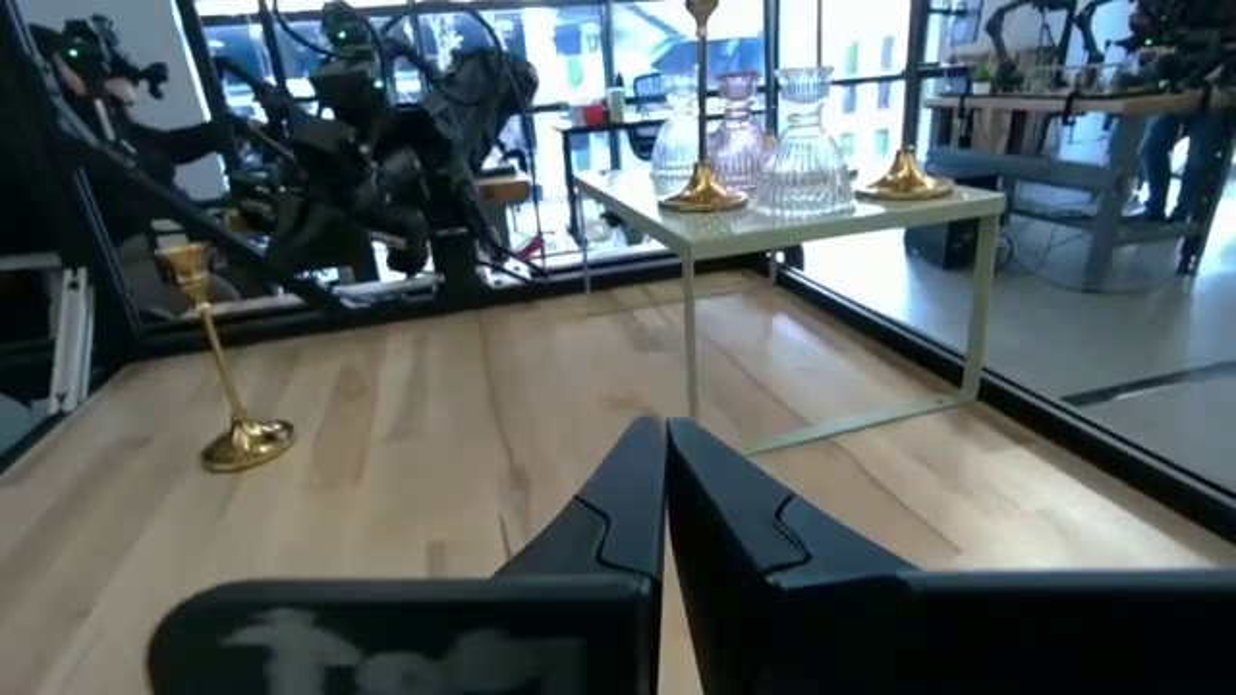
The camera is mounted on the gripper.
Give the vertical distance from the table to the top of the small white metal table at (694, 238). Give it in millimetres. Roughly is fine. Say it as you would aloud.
One hundred fifty-one millimetres
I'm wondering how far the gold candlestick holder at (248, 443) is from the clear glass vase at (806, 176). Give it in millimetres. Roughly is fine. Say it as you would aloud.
Four hundred forty-two millimetres
